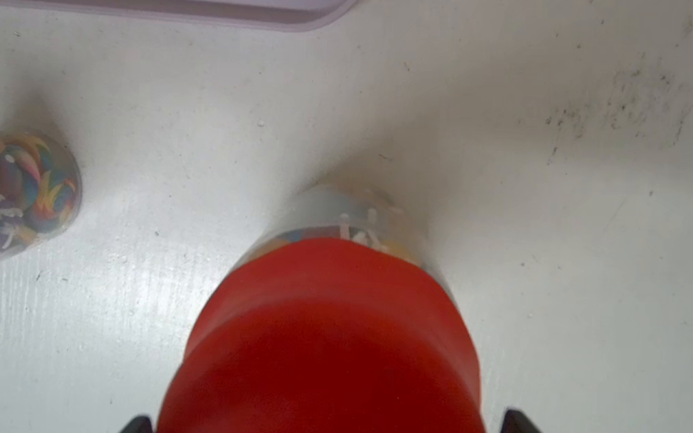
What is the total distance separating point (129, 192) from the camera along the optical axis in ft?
0.700

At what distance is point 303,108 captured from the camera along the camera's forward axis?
0.667 ft

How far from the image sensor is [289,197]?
21.1 centimetres

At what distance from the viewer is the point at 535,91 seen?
20.1cm

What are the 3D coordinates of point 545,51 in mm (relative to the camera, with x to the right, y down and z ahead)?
(83, -66, 197)

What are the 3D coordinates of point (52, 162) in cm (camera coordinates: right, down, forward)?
(-13.4, -2.3, 20.0)

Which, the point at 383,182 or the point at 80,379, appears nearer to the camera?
the point at 383,182

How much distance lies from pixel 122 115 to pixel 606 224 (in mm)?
223

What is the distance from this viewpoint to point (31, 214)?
0.186 metres

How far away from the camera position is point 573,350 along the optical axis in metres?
0.224

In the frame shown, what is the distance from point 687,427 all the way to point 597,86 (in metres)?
0.152

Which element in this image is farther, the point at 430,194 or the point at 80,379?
the point at 80,379

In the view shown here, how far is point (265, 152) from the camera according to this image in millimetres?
208

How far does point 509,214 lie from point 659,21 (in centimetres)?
9.5

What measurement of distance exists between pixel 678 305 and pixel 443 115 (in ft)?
0.428

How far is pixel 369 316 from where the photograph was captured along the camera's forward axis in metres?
0.090

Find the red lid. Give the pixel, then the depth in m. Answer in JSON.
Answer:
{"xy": [315, 333], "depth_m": 0.088}
